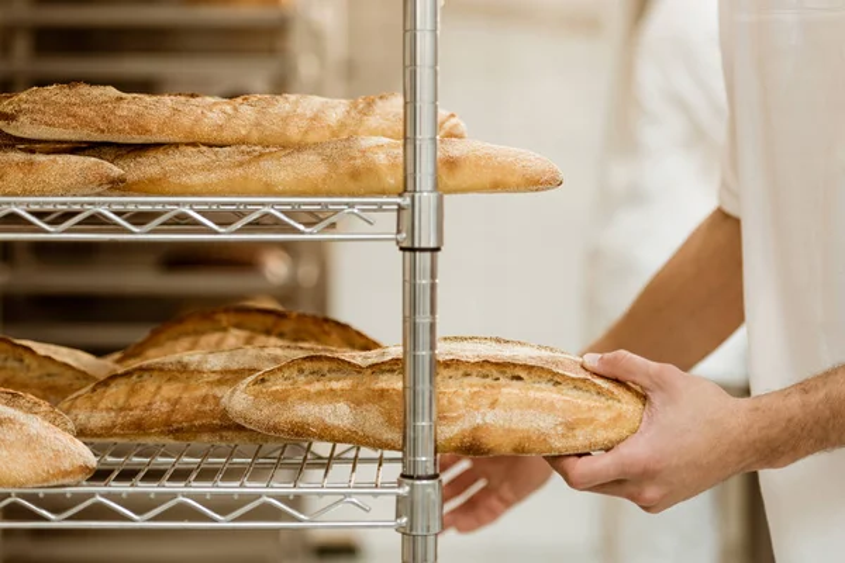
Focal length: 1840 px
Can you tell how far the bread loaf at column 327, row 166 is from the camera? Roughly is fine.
about 1.5 m

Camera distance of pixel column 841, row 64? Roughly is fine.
about 1.6 m

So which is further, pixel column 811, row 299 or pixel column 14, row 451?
pixel column 811, row 299

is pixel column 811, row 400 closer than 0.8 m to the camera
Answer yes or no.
no

